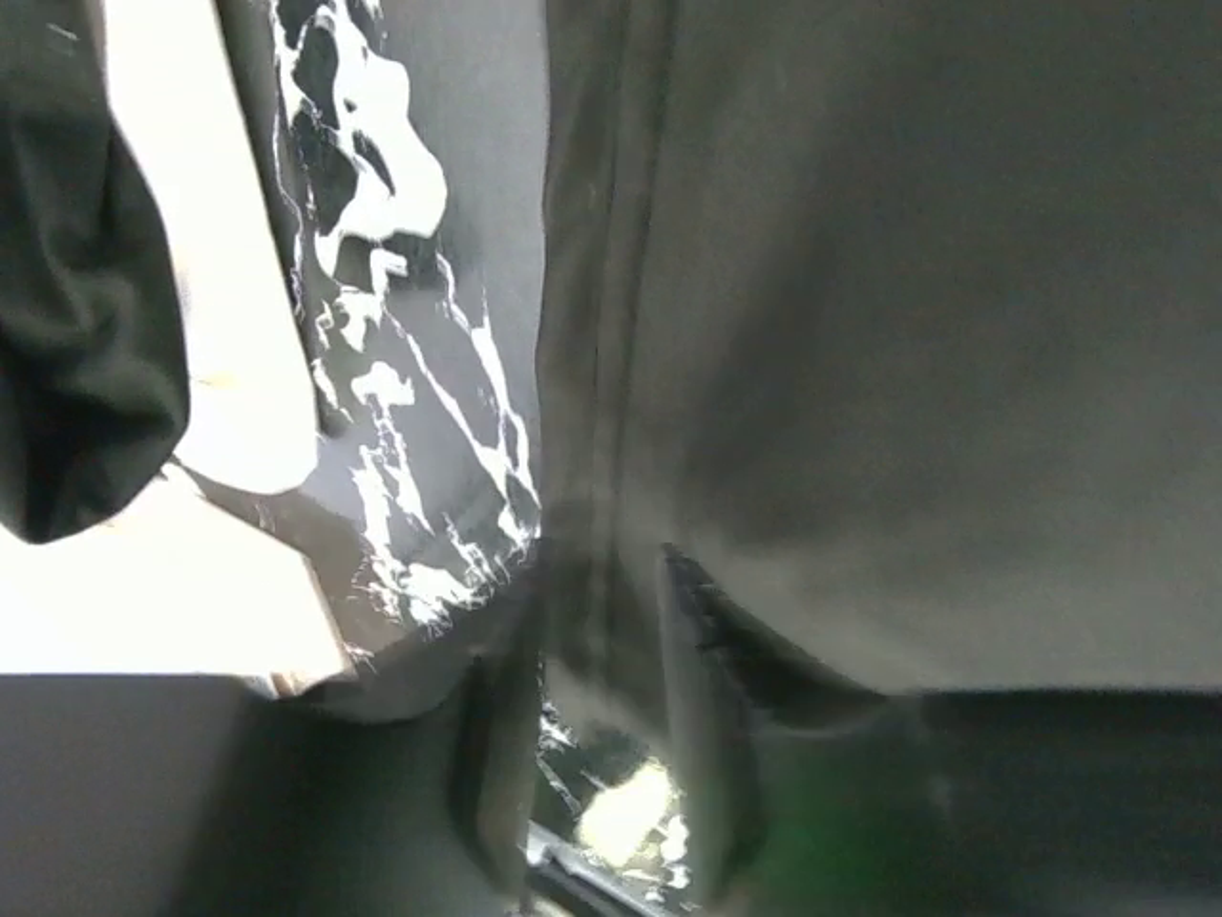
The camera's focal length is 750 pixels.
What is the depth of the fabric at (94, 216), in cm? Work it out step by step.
Physical size: about 9.5 cm
Edges: (94, 42), (94, 522)
Size in pixels = 522 - 42 = 480 px
Distance = focal length * physical size / size in pixels = 750 * 9.5 / 480 = 14.8 cm
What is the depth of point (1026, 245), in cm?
9.7
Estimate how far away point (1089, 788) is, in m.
0.03
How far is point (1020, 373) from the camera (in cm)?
10.7
